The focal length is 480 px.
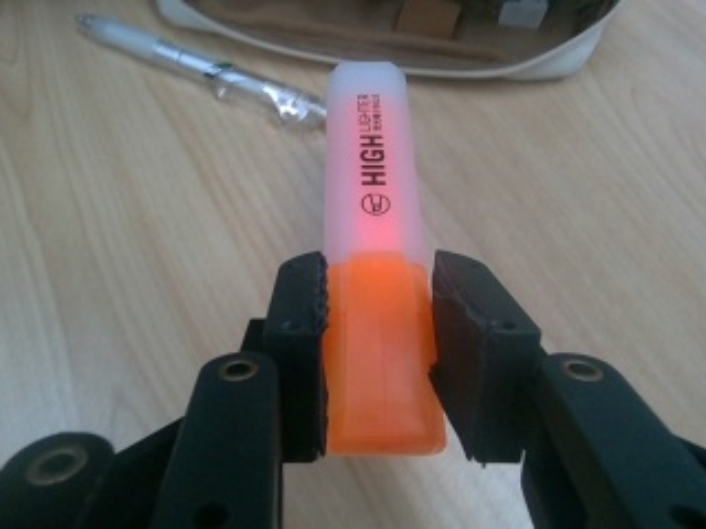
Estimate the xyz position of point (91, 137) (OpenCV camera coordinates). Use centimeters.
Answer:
(-11.3, -5.5, 20.2)

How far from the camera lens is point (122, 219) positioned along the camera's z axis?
18.3cm

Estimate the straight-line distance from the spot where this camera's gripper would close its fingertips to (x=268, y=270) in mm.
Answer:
69

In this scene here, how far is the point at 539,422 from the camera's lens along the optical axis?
6.9 centimetres

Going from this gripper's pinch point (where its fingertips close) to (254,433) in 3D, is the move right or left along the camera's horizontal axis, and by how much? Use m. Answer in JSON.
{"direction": "left", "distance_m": 0.016}

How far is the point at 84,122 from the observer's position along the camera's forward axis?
0.675ft

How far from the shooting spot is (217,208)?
18.4cm

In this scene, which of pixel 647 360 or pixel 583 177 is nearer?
pixel 647 360

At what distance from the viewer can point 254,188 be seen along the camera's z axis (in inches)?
7.38

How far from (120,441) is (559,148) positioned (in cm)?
19.0

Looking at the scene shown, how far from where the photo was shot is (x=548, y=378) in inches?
2.61

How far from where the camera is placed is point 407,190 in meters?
0.108

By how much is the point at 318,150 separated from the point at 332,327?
0.125m

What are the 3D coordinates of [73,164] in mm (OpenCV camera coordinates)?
(-117, -42, 195)

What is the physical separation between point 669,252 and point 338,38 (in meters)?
0.160

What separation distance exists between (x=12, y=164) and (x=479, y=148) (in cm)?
19.5

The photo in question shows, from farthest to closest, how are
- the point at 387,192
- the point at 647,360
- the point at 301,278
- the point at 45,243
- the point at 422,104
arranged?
the point at 422,104 > the point at 45,243 > the point at 647,360 > the point at 387,192 > the point at 301,278

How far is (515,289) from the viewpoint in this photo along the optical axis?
16.6 cm

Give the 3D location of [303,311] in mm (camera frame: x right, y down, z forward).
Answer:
(-8, 7, 74)

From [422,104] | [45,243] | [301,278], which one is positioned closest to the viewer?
[301,278]

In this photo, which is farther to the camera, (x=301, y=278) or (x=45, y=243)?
(x=45, y=243)

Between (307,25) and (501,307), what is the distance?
0.191 metres

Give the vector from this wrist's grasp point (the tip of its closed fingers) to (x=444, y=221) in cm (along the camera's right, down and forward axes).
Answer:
(2.9, -2.2, 6.6)

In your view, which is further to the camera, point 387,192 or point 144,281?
point 144,281

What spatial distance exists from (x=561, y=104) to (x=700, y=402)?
123 mm

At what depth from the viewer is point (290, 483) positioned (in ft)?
0.462

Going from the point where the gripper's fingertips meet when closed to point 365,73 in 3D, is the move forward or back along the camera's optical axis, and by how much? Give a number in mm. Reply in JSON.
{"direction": "forward", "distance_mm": 23}
